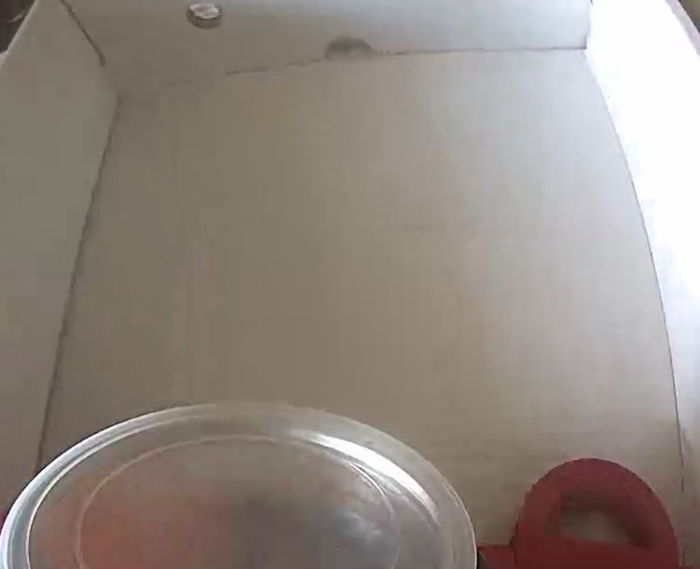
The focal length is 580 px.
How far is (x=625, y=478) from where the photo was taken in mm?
190

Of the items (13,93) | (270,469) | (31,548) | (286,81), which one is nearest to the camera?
(31,548)

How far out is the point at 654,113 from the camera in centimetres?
23.5

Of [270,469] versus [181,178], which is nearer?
[270,469]

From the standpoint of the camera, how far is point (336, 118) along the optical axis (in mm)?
315

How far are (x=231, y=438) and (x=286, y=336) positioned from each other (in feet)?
0.488

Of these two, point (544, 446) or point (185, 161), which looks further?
point (185, 161)

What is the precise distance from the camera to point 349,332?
258 mm

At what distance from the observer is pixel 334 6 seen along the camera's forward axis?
29.9cm

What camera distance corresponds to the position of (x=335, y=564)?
0.090 meters

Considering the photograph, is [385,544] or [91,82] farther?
[91,82]

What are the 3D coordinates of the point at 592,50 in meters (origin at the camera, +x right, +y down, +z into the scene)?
(0.149, -0.142, 0.303)

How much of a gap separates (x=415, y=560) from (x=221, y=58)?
0.318m

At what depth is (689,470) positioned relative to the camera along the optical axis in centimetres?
20.5

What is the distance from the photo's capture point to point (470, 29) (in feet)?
1.014

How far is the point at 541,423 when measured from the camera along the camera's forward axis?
0.751 feet

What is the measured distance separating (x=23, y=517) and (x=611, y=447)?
220 millimetres

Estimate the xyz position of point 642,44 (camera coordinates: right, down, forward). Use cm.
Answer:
(14.3, -11.7, 23.1)

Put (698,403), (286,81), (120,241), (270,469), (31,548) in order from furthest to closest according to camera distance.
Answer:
(286,81), (120,241), (698,403), (270,469), (31,548)

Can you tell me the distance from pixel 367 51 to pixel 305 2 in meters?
0.050

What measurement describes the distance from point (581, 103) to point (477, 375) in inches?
6.81

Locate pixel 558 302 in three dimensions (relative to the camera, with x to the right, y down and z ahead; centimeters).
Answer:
(9.6, 0.5, 25.1)

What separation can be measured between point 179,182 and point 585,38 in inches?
10.13
